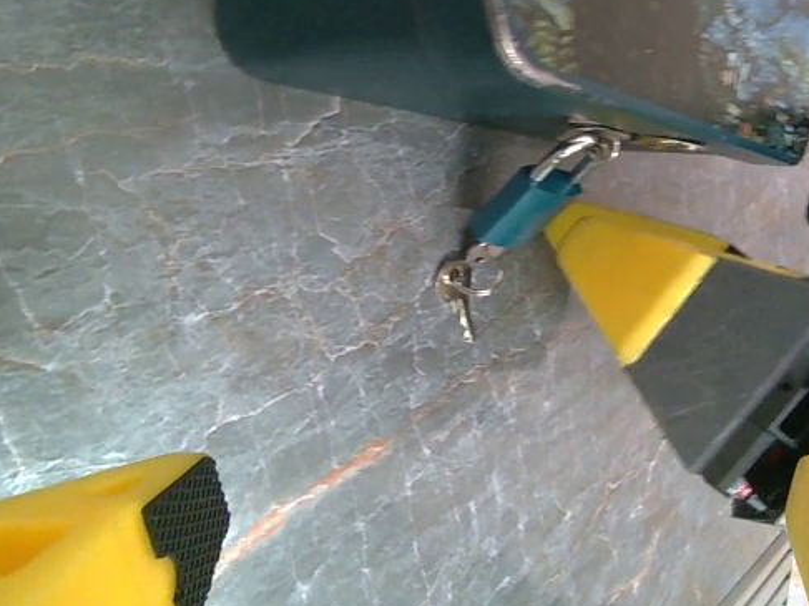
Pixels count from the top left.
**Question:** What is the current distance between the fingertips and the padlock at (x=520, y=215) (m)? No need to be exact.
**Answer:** 0.10

